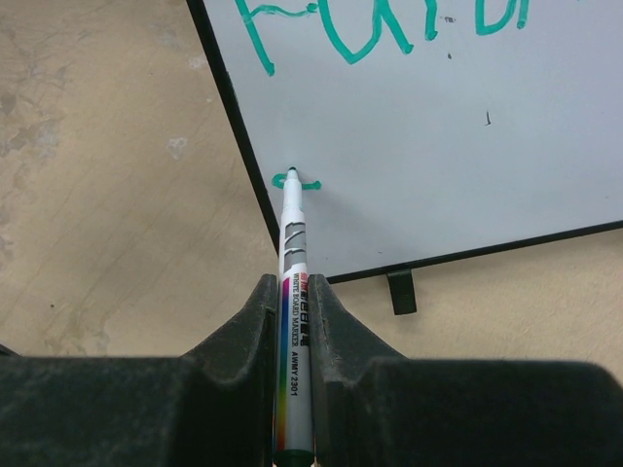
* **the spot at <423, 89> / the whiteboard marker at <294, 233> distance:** 84 mm
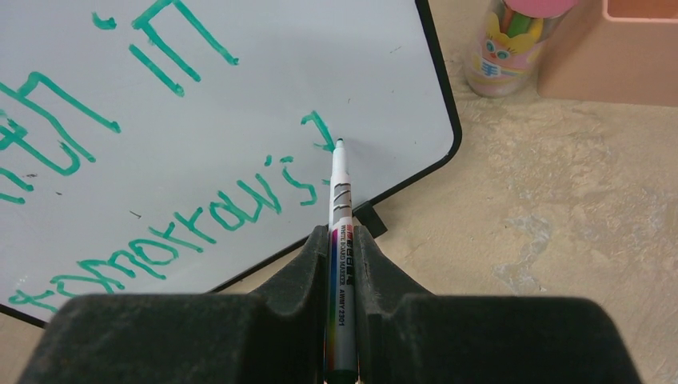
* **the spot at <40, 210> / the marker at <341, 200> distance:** 158 mm
